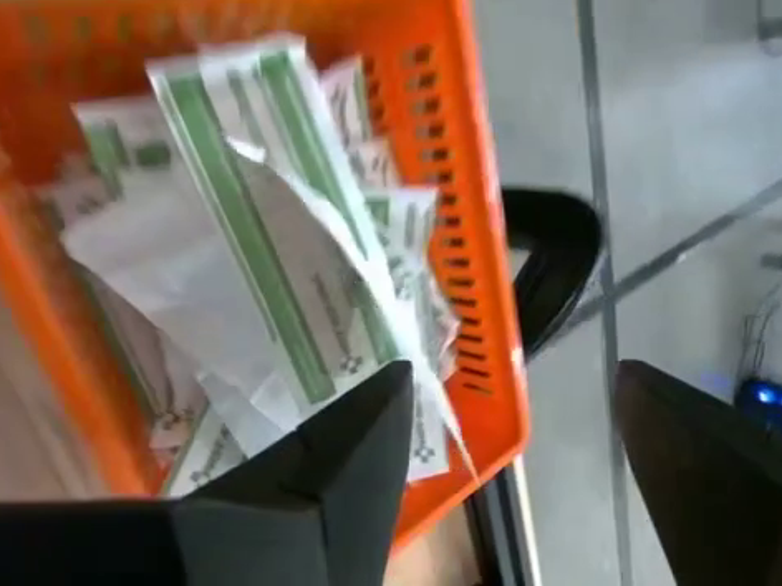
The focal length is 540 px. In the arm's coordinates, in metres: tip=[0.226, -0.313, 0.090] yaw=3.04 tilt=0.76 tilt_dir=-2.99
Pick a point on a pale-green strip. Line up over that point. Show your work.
Pale-green strip: at (224, 189)
Spot straight below the gripper: (395, 334)
Offset right in the picture ≈ -0.037 m
Offset up in the picture ≈ 0.037 m
Picture right, in the arm's axes = (cos(yaw), sin(yaw)) = (cos(3.04), sin(3.04)) = (-0.995, 0.101)
Picture up, in the arm's axes = (-sin(yaw), cos(yaw)) = (-0.101, -0.995)
Move = offset right * picture right + offset up * picture up = -0.037 * (-0.995, 0.101) + 0.037 * (-0.101, -0.995) = (0.033, -0.041) m
New position = tip + move = (0.226, -0.313) + (0.033, -0.041) = (0.259, -0.354) m
Length of the move = sqrt(0.033^2 + (-0.041)^2) = 0.053 m
Lined up to begin with (within 0.02 m)? 0.053 >= 0.02, so no
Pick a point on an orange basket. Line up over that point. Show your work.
Orange basket: at (33, 55)
Spot straight below the gripper: (395, 334)
Offset right in the picture ≈ -0.067 m
Offset up in the picture ≈ 0.064 m
Picture right, in the arm's axes = (cos(yaw), sin(yaw)) = (cos(3.04), sin(3.04)) = (-0.995, 0.101)
Picture up, in the arm's axes = (-sin(yaw), cos(yaw)) = (-0.101, -0.995)
Move = offset right * picture right + offset up * picture up = -0.067 * (-0.995, 0.101) + 0.064 * (-0.101, -0.995) = (0.060, -0.070) m
New position = tip + move = (0.226, -0.313) + (0.060, -0.070) = (0.286, -0.383) m
Length of the move = sqrt(0.060^2 + (-0.070)^2) = 0.092 m
Lined up to begin with (within 0.02 m)? 0.092 >= 0.02, so no
